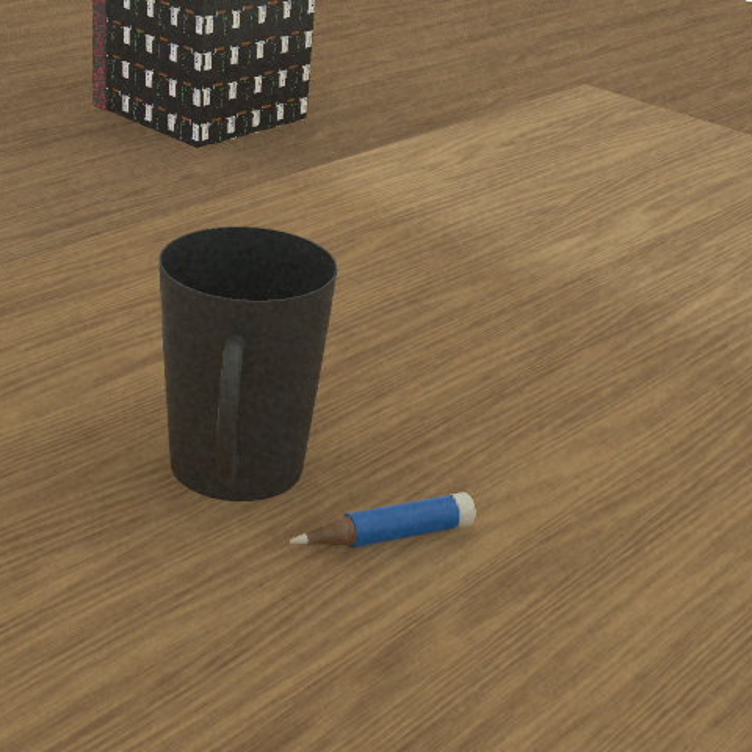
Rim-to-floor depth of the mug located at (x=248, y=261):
124 mm
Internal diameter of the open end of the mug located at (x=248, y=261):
94 mm
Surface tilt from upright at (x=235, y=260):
4°
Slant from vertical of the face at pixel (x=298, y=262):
3°
